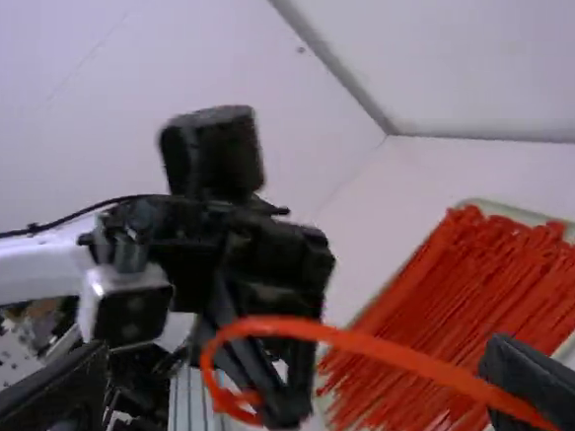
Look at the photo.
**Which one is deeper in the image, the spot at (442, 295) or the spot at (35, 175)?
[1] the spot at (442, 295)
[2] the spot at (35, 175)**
[2] the spot at (35, 175)

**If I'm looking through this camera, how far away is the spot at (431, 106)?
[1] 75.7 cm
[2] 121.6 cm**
[1] 75.7 cm

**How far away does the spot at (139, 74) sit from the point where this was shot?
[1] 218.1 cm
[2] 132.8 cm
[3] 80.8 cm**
[3] 80.8 cm

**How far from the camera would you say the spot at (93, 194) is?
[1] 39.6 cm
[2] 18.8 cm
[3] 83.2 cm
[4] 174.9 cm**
[3] 83.2 cm

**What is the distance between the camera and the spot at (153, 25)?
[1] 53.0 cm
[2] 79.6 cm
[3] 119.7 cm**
[2] 79.6 cm

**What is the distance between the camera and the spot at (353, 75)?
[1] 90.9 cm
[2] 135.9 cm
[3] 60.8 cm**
[1] 90.9 cm

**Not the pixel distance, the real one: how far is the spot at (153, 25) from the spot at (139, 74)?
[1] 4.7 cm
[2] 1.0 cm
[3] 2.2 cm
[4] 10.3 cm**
[4] 10.3 cm

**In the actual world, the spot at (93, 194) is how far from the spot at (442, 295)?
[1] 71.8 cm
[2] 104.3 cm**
[1] 71.8 cm

